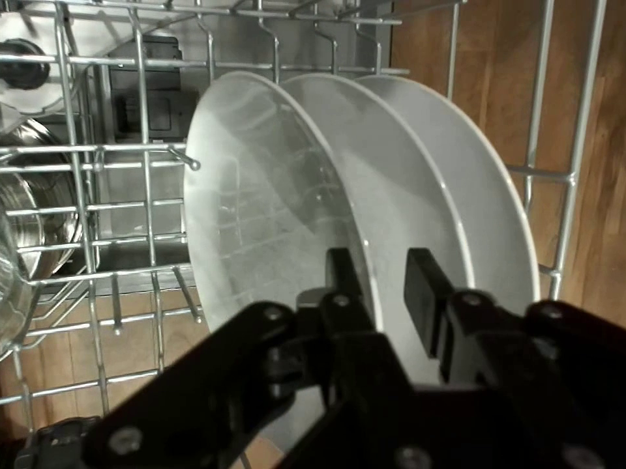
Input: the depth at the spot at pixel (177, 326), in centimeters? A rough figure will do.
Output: 96cm
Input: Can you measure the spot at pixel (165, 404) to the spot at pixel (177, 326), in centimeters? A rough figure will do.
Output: 92cm
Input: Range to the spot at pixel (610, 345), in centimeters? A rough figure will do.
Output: 11cm
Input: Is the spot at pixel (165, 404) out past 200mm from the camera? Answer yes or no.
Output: no
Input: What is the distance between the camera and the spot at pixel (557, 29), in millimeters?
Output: 1122mm
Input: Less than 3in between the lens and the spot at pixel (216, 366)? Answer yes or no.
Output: no
